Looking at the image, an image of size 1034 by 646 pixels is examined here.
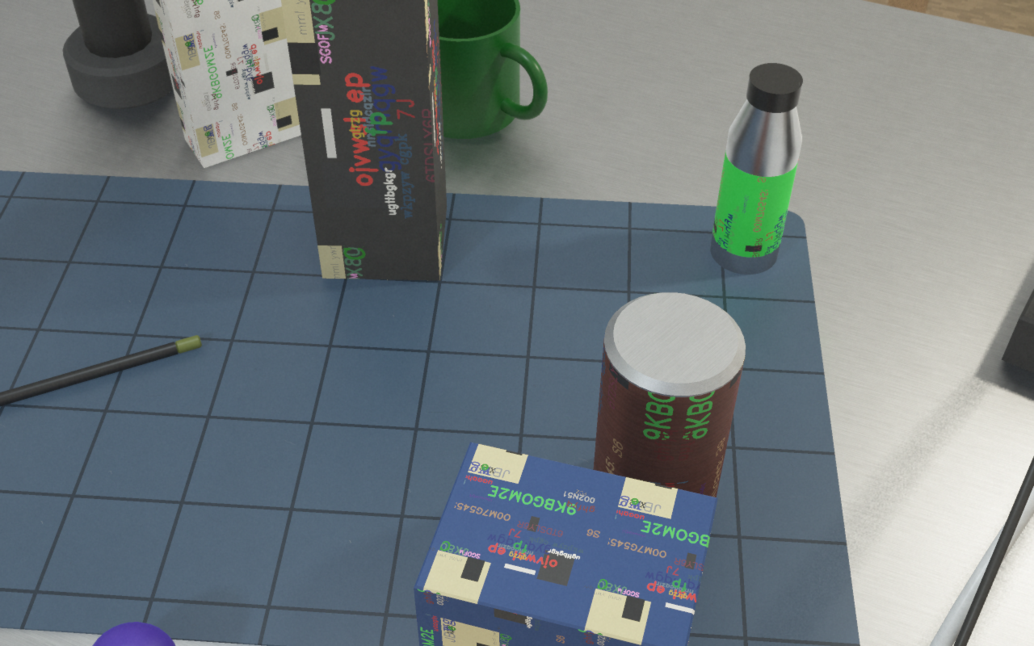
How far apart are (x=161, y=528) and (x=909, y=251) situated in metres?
0.49

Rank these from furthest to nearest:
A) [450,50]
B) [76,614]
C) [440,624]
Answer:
[450,50]
[76,614]
[440,624]

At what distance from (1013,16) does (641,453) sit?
2.17 metres

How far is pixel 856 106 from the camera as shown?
35.92 inches

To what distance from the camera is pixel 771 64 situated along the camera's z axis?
71.6 cm

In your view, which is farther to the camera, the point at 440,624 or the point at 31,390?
the point at 31,390

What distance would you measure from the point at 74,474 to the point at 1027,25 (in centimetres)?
223.8

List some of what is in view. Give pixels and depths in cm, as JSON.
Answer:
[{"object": "bottle", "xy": [758, 172], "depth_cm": 72.9}, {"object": "can", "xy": [668, 392], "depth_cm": 56.4}]

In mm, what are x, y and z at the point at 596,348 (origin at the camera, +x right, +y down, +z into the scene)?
(47, 15, 744)

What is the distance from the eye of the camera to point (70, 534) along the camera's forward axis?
0.65 metres

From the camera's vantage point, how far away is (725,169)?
0.75 meters

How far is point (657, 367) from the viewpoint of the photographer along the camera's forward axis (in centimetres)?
57.0

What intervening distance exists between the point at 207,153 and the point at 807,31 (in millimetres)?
469

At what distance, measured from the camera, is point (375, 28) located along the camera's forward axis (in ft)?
2.13

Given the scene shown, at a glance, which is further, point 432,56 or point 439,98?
point 439,98

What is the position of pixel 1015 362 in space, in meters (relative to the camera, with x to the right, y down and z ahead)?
(0.292, 0.023, 0.734)

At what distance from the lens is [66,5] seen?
1.00 meters

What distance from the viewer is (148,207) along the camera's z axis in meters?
0.83
